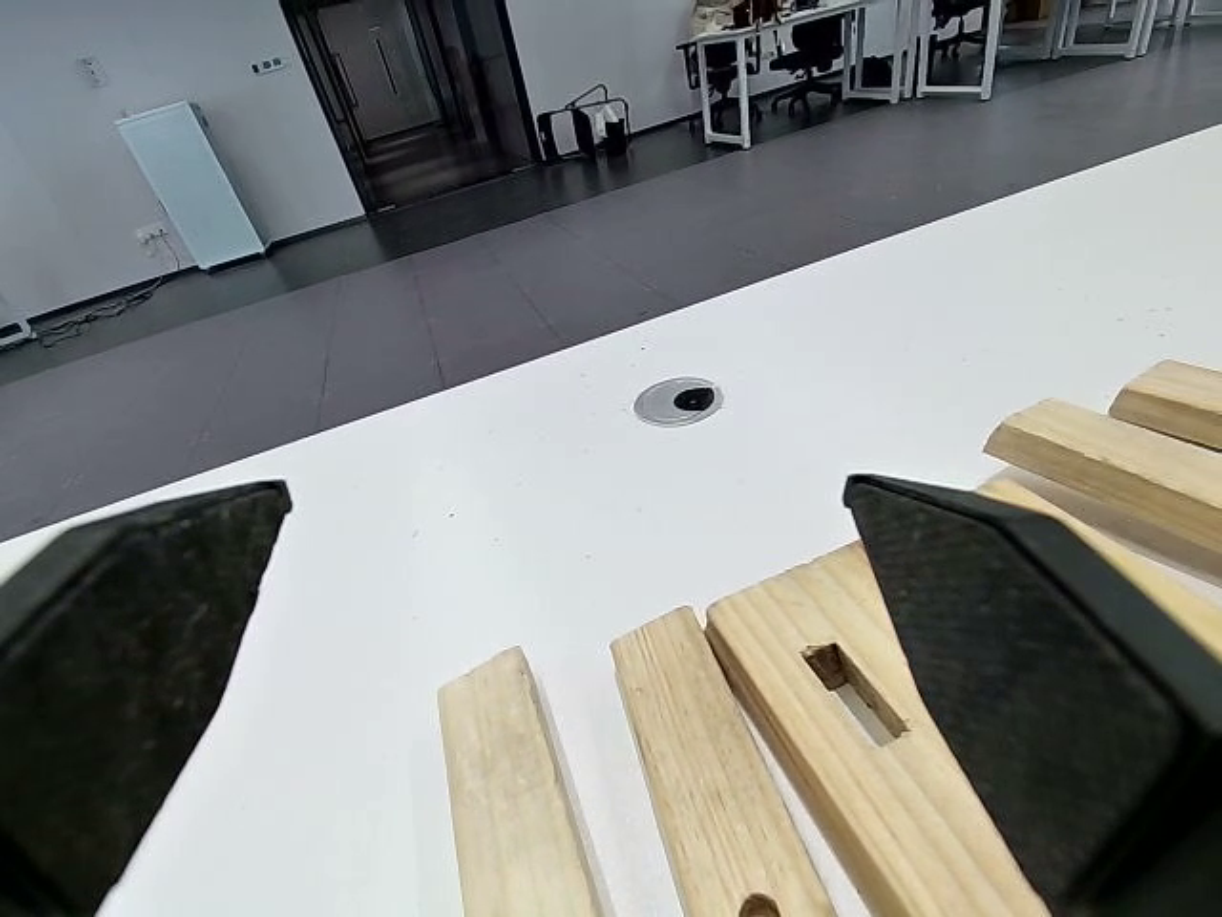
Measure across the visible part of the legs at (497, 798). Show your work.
Actual size ≈ 4.2 cm
Endpoints: (451, 811), (565, 781)
Apparent size = √((565 - 451)² + (811 - 781)²) = 118 px
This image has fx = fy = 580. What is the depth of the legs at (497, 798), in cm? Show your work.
Depth = focal length · actual size / apparent size = 580 · 4.2 / 118 = 20.6 cm
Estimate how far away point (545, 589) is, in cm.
30.0
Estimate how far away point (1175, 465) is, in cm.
23.0
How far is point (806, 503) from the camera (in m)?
0.308
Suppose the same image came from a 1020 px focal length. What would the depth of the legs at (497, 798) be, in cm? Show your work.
Depth = focal length · actual size / apparent size = 1020 · 4.2 / 118 = 36.3 cm
